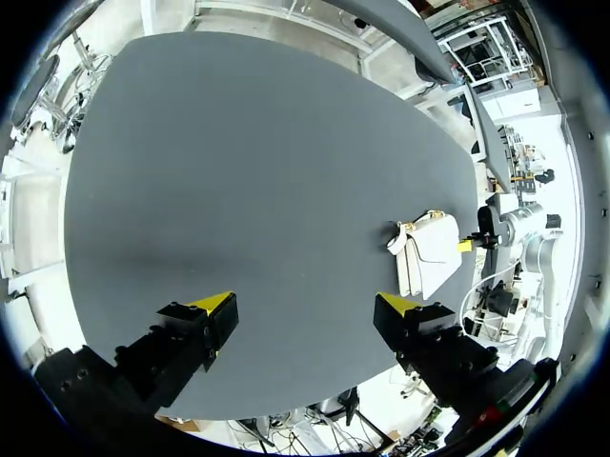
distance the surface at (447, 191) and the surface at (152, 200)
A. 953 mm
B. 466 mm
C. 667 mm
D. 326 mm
C. 667 mm
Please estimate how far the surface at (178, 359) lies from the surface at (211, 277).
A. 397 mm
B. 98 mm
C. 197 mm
C. 197 mm
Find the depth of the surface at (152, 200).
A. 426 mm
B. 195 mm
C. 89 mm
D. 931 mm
B. 195 mm
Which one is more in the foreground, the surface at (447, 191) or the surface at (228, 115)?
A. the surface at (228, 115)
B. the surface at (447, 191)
A. the surface at (228, 115)
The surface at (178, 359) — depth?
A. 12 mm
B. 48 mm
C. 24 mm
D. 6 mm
B. 48 mm
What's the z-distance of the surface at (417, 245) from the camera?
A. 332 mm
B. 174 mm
A. 332 mm
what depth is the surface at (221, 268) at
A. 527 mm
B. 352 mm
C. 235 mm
C. 235 mm
